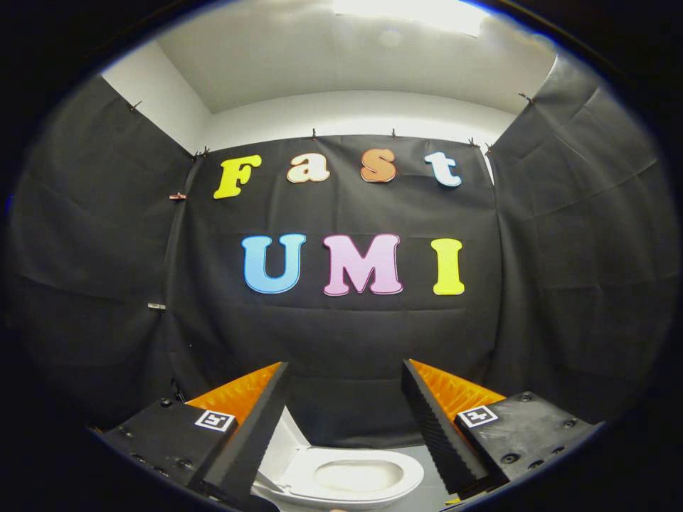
How much distance separates the camera from the spot at (385, 291)? Answer in centimeters.
105.6 centimetres
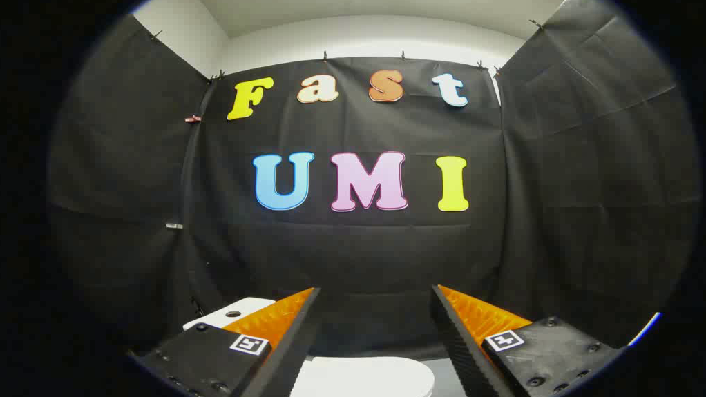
How much distance separates the camera from the spot at (302, 126)? Answer in centimeters.
126.4 centimetres
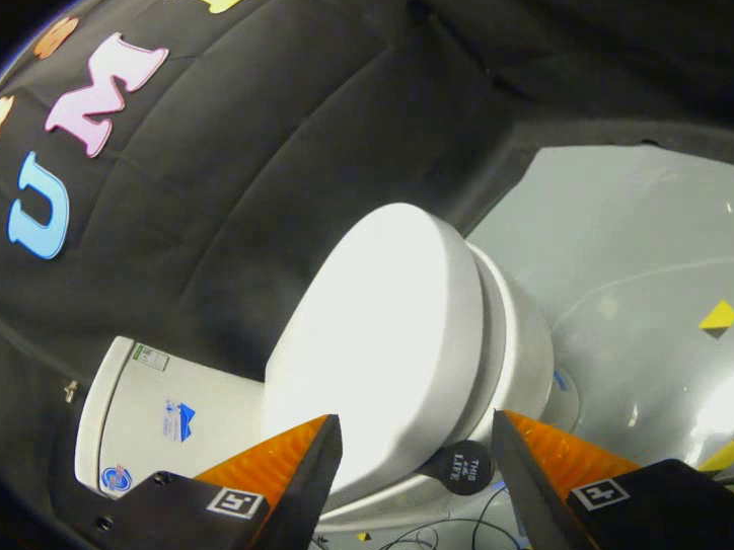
How much distance separates the camera from the white tank near (163, 408)? Answer in centimeters.
41.7 centimetres
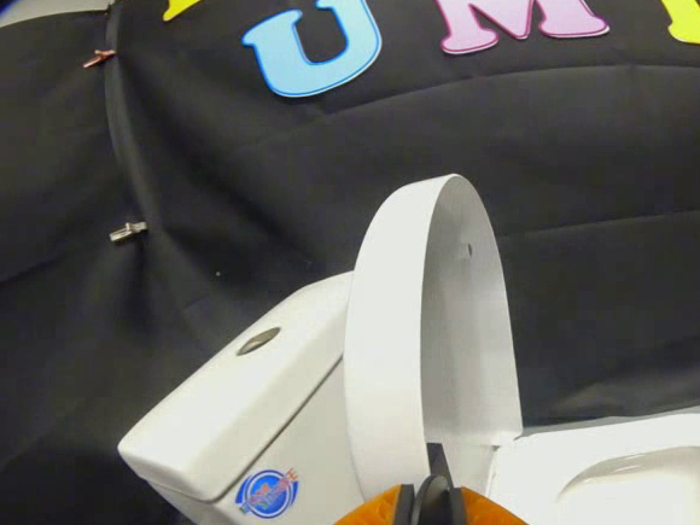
How much distance separates the camera from the tank near (217, 419)? Answer in centimeters.
24.0 centimetres
